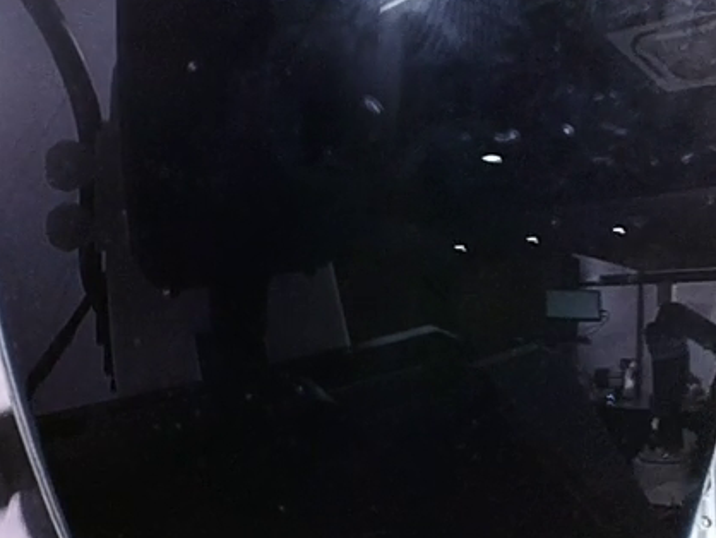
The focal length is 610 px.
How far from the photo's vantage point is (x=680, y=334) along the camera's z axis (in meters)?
0.058

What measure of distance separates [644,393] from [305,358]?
0.120ft

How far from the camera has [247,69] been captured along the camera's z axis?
4.6 cm

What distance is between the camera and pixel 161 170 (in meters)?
0.047

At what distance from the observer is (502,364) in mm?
57

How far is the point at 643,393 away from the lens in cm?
6.0

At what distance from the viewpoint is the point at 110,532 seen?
57 mm

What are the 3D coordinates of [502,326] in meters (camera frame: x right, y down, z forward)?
(0.014, 0.005, 0.056)

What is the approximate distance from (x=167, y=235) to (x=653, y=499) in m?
0.061

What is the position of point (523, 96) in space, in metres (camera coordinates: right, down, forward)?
(0.014, -0.015, 0.050)

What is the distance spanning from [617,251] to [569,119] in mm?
14

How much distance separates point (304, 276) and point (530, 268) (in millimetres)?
21

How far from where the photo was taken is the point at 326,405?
0.185ft

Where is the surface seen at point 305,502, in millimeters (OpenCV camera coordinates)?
(-6, 24, 59)

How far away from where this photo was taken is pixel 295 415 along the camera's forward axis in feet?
0.185

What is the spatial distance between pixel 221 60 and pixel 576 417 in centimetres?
4.9

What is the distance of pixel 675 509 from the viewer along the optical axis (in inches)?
2.50

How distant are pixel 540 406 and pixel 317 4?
4.4cm
